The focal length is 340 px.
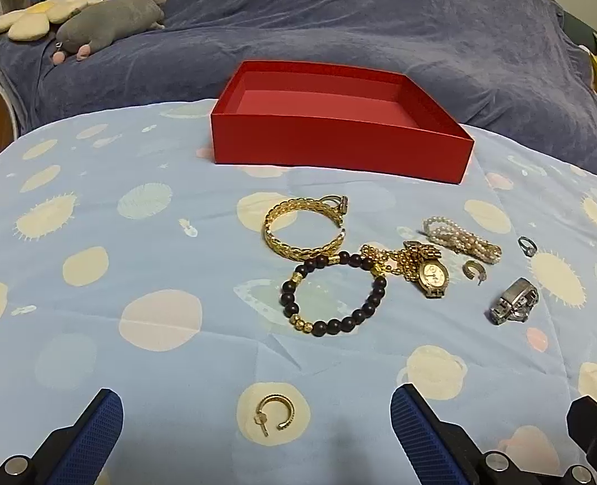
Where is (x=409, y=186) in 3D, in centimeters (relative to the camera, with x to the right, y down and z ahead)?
(10.1, -5.3, 30.2)

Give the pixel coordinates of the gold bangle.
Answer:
(303, 229)

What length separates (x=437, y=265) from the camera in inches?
8.46

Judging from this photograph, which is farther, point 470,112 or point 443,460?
point 470,112

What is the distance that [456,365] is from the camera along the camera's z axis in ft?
0.560

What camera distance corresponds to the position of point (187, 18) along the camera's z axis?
43.16 inches

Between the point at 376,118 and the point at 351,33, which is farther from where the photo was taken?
the point at 351,33

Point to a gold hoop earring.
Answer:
[275, 413]

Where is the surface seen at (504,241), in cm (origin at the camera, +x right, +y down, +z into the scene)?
(17.9, -0.8, 26.2)

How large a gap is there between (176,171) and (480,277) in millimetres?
267

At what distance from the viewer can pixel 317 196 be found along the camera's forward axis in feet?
0.905

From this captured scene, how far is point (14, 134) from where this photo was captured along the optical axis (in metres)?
0.813

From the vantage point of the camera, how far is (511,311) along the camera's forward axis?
0.638ft

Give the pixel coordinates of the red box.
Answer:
[339, 119]

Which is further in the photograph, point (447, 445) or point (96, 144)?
point (96, 144)

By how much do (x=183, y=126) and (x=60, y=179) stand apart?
0.503 feet

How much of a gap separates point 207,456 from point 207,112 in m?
0.393

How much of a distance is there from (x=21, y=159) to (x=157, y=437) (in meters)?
0.425

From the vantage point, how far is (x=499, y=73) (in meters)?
0.900

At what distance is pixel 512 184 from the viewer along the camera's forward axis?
338 millimetres
